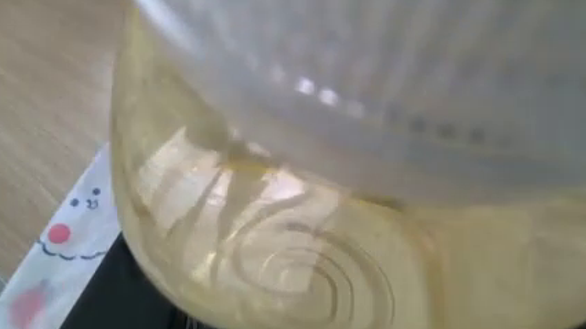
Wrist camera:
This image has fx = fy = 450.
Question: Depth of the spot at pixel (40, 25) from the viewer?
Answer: about 466 mm

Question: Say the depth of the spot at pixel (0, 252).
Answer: about 353 mm

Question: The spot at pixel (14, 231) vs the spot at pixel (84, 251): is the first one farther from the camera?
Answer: yes

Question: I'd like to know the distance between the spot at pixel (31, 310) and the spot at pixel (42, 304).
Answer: about 6 mm

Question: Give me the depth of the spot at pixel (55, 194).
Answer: about 366 mm

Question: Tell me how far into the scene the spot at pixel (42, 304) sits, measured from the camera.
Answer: about 255 mm

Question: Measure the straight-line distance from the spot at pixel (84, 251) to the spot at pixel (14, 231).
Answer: about 134 mm

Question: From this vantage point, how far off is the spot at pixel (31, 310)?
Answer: about 252 mm

